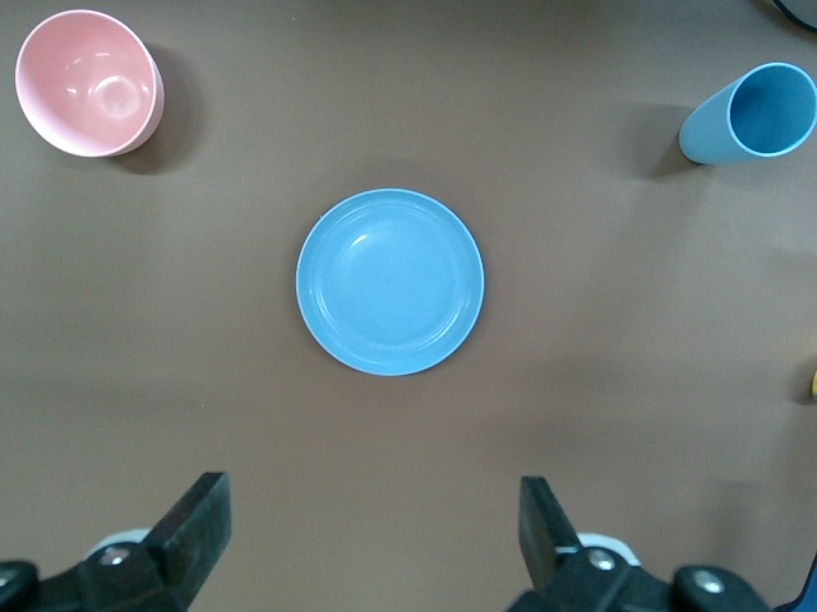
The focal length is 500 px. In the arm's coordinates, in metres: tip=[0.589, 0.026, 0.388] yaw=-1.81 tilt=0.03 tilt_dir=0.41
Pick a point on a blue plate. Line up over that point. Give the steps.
Blue plate: pixel (391, 282)
Where the gripper would land: (405, 329)
Offset right in the picture: about -0.015 m
Offset up in the picture: about 0.053 m
Picture right, in the arm's axes = (cos(yaw), sin(yaw)) = (cos(-1.81), sin(-1.81)) = (-0.237, -0.972)
Picture up, in the arm's axes = (-sin(yaw), cos(yaw)) = (0.972, -0.237)
Move = offset right * picture right + offset up * picture up = -0.015 * (-0.237, -0.972) + 0.053 * (0.972, -0.237) = (0.055, 0.002) m
New position = tip + move = (0.589, 0.026) + (0.055, 0.002) = (0.644, 0.028) m
Distance to move = sqrt(0.055^2 + 0.002^2) = 0.055 m
Lined up before the move (within 0.02 m)? 0.055 >= 0.02, so no
